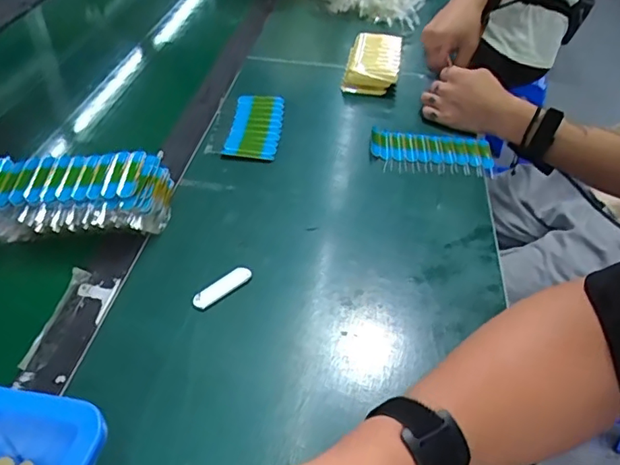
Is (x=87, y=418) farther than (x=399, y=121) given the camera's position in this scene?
No

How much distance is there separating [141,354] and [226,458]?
11.2 cm

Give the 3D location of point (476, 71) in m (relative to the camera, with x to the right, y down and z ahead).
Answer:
(0.220, -0.213, 0.703)

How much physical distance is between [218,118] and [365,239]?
0.957ft

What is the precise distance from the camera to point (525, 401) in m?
0.372

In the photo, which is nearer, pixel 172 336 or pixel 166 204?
pixel 172 336

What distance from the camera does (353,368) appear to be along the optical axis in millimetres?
427

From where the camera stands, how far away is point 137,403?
1.298 feet

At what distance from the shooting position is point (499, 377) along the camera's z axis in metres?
0.379

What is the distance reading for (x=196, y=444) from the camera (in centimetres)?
37.8

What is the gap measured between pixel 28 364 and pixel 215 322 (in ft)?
0.480

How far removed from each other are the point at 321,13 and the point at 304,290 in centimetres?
69.5

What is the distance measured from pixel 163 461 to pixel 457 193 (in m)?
0.413

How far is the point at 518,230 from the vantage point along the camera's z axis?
994 millimetres

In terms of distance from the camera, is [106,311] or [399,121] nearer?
[106,311]

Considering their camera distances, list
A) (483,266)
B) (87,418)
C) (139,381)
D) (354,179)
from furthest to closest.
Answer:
(354,179) → (483,266) → (139,381) → (87,418)

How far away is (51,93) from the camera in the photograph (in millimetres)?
2009

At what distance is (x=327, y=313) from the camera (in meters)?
0.474

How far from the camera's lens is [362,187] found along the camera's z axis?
61.0 cm

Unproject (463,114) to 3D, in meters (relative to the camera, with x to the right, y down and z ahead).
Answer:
(0.204, -0.157, 0.709)

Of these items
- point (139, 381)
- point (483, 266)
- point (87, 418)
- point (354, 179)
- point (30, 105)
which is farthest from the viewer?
point (30, 105)

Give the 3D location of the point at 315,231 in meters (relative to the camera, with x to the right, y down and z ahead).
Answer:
(0.005, -0.001, 0.549)

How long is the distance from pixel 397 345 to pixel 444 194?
0.219m
